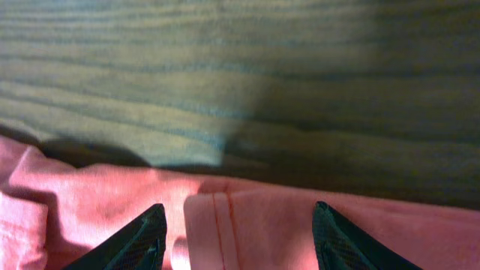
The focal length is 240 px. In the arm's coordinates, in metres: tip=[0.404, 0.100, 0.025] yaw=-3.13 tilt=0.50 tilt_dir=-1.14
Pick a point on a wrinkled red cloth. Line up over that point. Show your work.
Wrinkled red cloth: pixel (238, 220)
Spot straight below the gripper: (248, 206)
Gap right in the picture ≈ -0.005 m
Gap up in the picture ≈ -0.007 m
Picture right, in the arm's axes = (cos(yaw), sin(yaw)) = (cos(-3.13), sin(-3.13)) = (-1.000, -0.012)
Picture up, in the arm's axes = (-sin(yaw), cos(yaw)) = (0.012, -1.000)
Move = gap right · picture right + gap up · picture up = -0.005 · (-1.000, -0.012) + (-0.007) · (0.012, -1.000) = (0.005, 0.007) m
Goal = tip + move = (0.404, 0.100) + (0.005, 0.007) = (0.409, 0.107) m
Length of the move = √(0.005² + 0.007²) = 0.009 m
Lined up already (within 0.02 m)? 0.009 < 0.02, so yes
